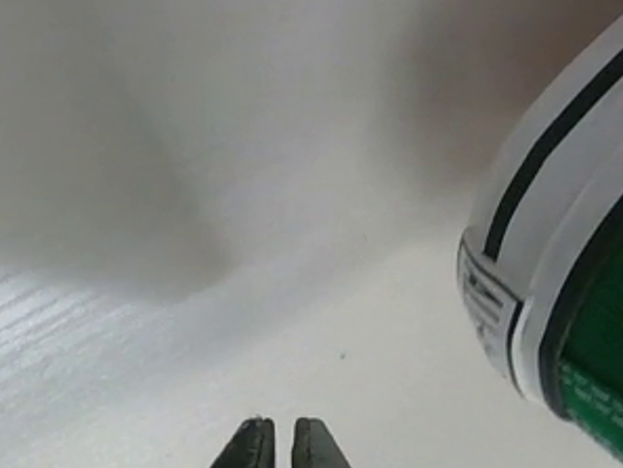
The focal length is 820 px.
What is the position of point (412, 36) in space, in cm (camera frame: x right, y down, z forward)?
(1.8, -3.6, 15.7)

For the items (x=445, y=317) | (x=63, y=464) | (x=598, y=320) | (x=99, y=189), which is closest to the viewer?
(x=598, y=320)

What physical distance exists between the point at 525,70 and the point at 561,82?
4.0 centimetres

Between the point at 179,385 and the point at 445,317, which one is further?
the point at 445,317

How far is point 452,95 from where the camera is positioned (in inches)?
6.58

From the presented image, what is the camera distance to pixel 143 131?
143 mm

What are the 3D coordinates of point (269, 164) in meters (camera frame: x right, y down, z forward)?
(-0.008, -0.013, 0.156)

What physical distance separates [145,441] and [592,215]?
0.351 ft

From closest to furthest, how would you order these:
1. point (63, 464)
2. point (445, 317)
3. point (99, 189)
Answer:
1. point (99, 189)
2. point (63, 464)
3. point (445, 317)

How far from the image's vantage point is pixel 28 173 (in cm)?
13.7

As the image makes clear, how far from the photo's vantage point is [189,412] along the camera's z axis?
0.580 ft

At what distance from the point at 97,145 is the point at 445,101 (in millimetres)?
69

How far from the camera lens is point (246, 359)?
0.177 metres

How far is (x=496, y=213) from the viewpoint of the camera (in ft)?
0.424

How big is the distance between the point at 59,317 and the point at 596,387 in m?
0.095

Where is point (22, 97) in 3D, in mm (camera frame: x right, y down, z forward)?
(-46, -22, 132)

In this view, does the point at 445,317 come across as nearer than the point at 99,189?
No

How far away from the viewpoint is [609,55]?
0.129 m

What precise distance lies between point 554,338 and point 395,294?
0.221 feet

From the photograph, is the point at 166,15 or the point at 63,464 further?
the point at 63,464

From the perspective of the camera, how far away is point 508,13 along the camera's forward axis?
0.164 metres

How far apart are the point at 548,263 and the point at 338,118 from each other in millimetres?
55

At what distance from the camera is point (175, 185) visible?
150 millimetres
